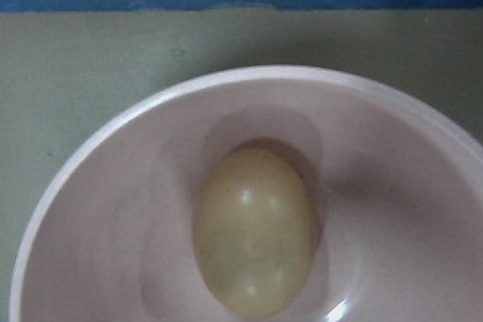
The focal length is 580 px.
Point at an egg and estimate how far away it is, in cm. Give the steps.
Pixel: (257, 227)
Edge pixels: (220, 300), (288, 165)
Size in pixels = √((288 - 220)² + (300 - 165)²) = 151 px
Actual size ≈ 5.0 cm
Distance from the camera = focal length · actual size / size in pixels = 580 · 5.0 / 151 = 19.2 cm
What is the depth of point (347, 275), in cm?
22.0
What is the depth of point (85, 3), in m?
0.210
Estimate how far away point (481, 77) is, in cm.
21.4
